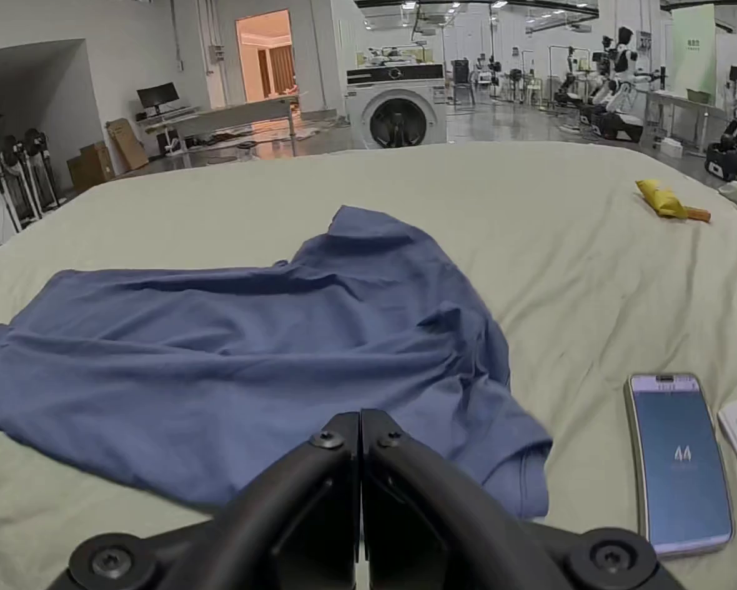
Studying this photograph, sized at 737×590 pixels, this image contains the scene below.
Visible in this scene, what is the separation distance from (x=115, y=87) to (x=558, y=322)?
6587 mm

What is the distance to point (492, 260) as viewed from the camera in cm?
41.0

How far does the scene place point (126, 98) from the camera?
14.275ft

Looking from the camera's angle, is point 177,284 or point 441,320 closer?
point 441,320

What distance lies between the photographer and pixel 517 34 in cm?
607.0

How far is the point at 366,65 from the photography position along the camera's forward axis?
1.858m

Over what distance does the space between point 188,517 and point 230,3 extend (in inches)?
316.97

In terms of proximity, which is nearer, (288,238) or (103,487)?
(103,487)

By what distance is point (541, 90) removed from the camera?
633.4cm

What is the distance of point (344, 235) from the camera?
39.6 centimetres

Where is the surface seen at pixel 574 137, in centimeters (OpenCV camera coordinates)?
(289.1, -212.3, 405.9)

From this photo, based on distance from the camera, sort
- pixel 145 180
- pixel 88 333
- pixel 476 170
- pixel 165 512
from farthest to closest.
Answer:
pixel 145 180 > pixel 476 170 > pixel 88 333 > pixel 165 512

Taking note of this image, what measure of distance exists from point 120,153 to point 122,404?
237.41 inches

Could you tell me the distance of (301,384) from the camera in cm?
27.2

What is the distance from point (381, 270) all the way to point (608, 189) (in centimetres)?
52.8

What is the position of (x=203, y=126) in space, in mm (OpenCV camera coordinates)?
(-1017, -1011, 1852)

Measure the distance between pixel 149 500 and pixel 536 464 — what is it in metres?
0.263

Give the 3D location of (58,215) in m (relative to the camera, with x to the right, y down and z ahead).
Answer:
(-0.995, -0.225, 0.830)

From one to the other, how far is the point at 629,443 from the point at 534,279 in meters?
0.215

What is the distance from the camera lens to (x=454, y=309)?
313 mm

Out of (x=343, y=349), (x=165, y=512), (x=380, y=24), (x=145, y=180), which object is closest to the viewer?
(x=165, y=512)

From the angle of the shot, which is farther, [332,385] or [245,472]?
[332,385]

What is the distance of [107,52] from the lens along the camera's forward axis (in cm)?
370.0
